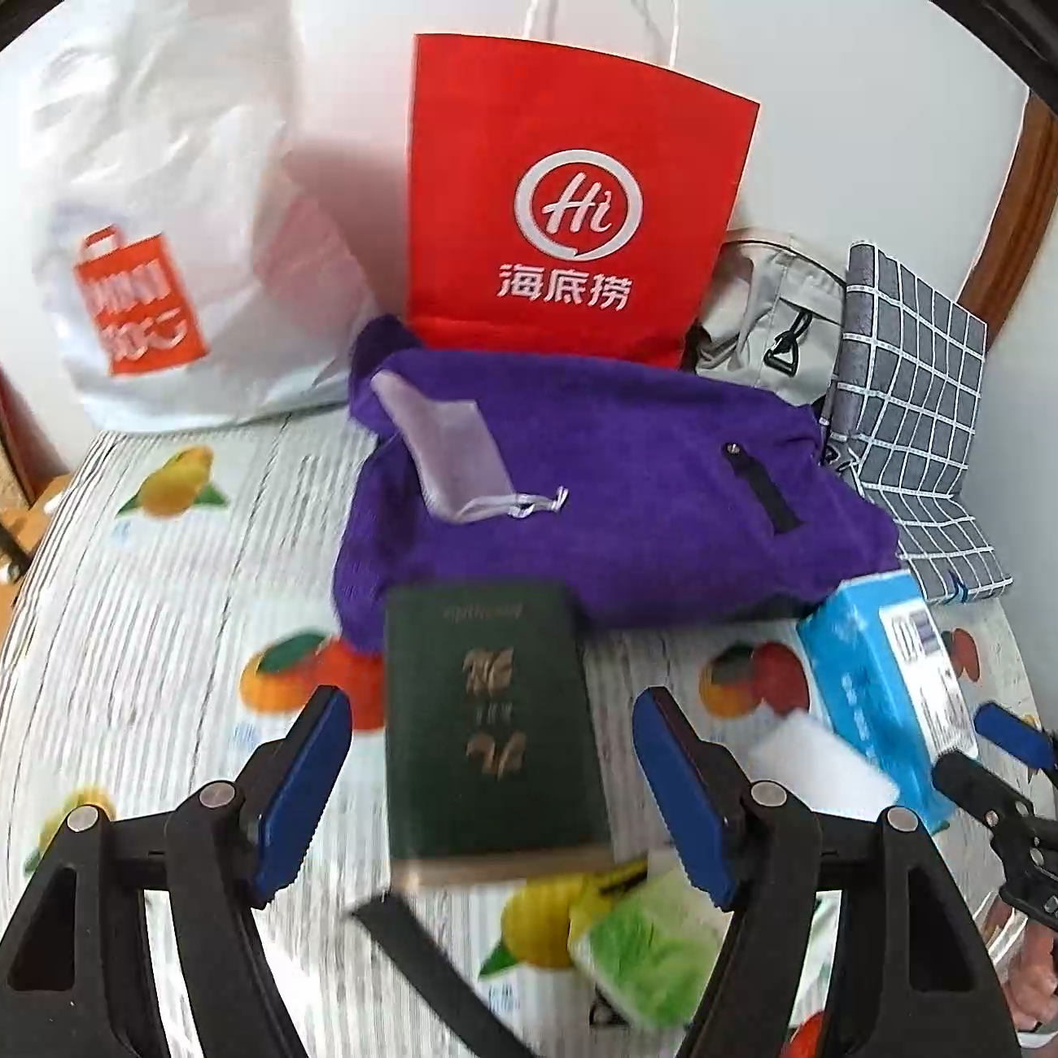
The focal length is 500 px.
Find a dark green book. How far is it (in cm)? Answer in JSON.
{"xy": [491, 717], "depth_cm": 17.5}
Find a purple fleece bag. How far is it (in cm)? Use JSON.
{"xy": [605, 481], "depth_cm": 33.1}
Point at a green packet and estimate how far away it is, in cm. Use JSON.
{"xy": [652, 948], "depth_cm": 13.6}
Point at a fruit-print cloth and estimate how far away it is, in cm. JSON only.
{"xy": [174, 618], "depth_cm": 24.3}
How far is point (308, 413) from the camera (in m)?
0.34
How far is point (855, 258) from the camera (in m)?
0.27
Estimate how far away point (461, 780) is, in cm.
16.2
